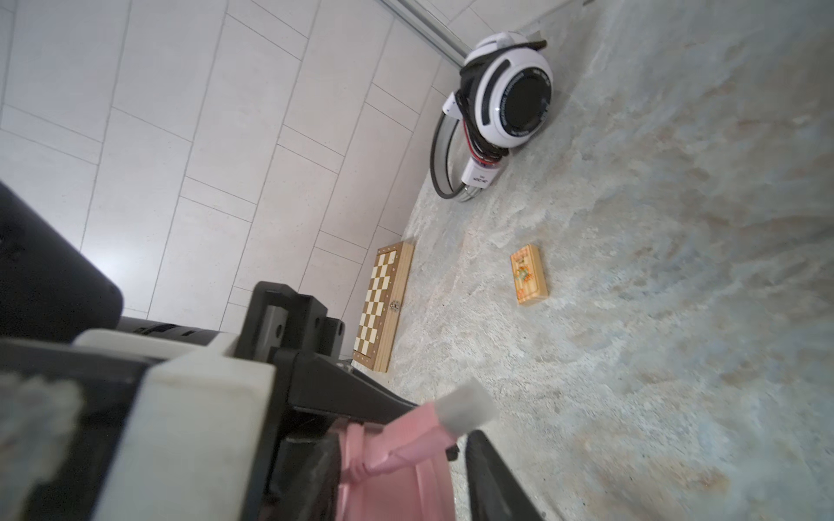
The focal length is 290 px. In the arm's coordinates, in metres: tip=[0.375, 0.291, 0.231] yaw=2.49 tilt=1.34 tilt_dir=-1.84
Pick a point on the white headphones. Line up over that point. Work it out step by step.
White headphones: at (510, 103)
Where the gripper would land: (678, 480)
Offset right in the picture ≈ 0.032 m, after correcting for the viewing angle (in raw pixels, the point is left of the landing spot)
Offset up in the picture ≈ 0.339 m
Picture right, in the arm's axes = (cos(yaw), sin(yaw)) = (cos(2.49), sin(2.49)) = (-0.795, 0.606)
Picture up, in the arm's axes = (-sin(yaw), cos(yaw)) = (-0.606, -0.795)
Move = offset right * picture right + offset up * picture up = 0.032 * (-0.795, 0.606) + 0.339 * (-0.606, -0.795) = (-0.231, -0.250) m
Goal = tip + move = (0.375, 0.291) + (-0.231, -0.250) = (0.144, 0.041) m
Length of the move = sqrt((-0.231)^2 + (-0.250)^2) = 0.340 m
Lined up to begin with (within 0.02 m)? 0.340 >= 0.02, so no
